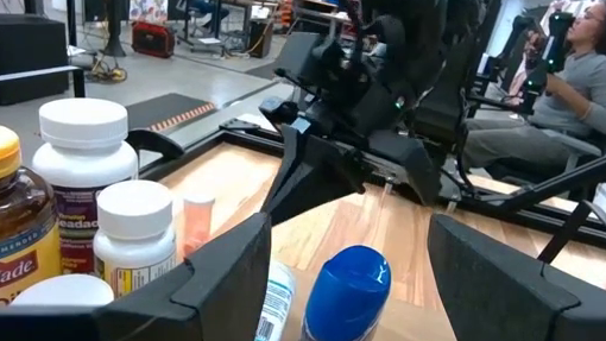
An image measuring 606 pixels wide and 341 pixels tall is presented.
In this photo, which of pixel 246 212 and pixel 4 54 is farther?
pixel 4 54

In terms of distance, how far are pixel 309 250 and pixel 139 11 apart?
5.278m

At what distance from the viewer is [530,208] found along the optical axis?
0.616 meters

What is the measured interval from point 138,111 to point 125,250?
3062mm

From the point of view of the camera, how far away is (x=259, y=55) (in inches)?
212.34

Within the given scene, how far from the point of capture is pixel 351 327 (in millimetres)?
203

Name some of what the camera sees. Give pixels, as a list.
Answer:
- person (587,63)

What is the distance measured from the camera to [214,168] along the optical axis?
1.974 ft

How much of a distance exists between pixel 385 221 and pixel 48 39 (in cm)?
312.0

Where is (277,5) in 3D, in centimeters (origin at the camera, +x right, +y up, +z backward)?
(-33.6, 220.3, -510.9)

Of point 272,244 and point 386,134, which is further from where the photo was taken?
point 272,244

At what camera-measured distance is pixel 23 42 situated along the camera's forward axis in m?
2.614

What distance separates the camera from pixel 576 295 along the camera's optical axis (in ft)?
0.198

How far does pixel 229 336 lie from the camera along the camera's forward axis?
7.3cm

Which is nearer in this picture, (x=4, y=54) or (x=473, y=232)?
(x=473, y=232)

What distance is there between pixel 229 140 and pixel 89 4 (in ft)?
13.307

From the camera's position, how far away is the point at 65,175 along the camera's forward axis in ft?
0.821

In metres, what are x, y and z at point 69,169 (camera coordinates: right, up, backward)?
(-0.148, 0.001, -0.251)
